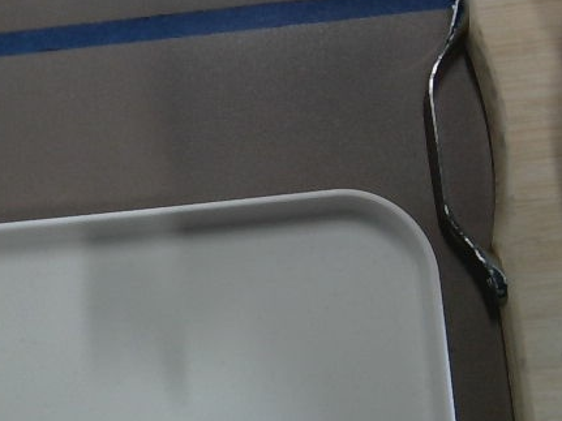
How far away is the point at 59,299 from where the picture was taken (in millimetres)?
237

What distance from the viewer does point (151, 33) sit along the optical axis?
24.8cm

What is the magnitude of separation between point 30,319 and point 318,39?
16.0 cm

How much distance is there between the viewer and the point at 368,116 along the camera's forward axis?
0.239 m

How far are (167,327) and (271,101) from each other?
0.324ft

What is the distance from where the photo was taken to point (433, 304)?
8.78 inches

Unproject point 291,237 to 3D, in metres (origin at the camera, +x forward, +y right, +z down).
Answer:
(0.235, 0.004, 0.011)

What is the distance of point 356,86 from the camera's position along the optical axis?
0.240m

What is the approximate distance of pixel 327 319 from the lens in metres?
0.230

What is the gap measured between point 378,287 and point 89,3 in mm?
165

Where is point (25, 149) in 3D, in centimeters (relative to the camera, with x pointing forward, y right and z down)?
(24.6, -10.4, -2.5)

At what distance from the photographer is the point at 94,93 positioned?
0.247 metres

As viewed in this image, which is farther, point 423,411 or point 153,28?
point 153,28

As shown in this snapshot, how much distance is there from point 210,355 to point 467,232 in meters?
0.109

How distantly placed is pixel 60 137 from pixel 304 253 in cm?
11.0

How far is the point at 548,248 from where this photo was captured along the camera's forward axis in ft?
0.700

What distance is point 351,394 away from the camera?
22.6 cm

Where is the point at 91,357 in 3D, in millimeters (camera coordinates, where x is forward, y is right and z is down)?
(234, -74, 58)

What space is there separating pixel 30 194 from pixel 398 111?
151 mm
